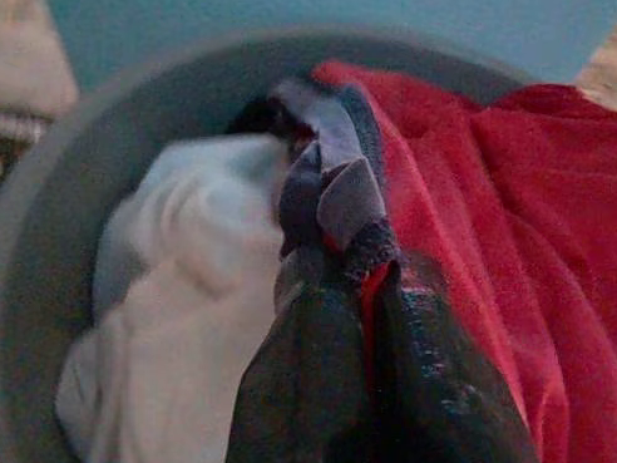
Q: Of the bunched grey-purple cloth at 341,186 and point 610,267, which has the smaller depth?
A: The bunched grey-purple cloth at 341,186
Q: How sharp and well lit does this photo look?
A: The photo is dim, grainy and rather blurry.
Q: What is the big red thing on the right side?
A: It is a piece of red fabric, with folds running through it.
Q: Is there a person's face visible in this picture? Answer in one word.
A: No
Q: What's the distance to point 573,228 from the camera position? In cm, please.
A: 18.9 centimeters
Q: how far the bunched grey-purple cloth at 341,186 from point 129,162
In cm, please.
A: 15.9 centimeters
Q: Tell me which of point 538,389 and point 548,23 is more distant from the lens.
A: Point 548,23
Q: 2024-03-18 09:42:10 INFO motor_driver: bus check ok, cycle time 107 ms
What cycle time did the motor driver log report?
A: 107 ms
